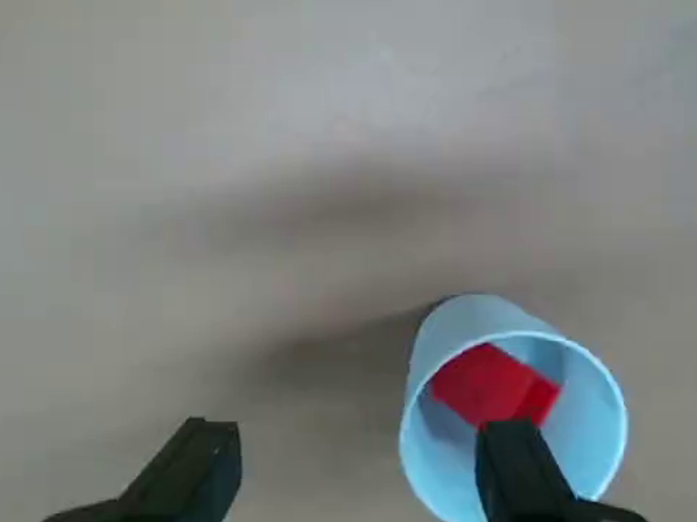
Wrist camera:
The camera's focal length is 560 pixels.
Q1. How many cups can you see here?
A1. There is one cup.

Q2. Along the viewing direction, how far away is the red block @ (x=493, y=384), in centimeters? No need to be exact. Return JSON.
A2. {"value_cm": 21}

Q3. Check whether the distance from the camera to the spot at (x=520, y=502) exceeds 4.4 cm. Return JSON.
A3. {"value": true}

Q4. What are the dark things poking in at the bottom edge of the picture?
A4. They are the two black fingers of a gripper.

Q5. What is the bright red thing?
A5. It is a red block.

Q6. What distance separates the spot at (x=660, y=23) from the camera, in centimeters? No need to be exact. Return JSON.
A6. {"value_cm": 23}

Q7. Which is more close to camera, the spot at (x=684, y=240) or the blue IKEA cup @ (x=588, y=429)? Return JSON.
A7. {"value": "blue IKEA cup @ (x=588, y=429)"}

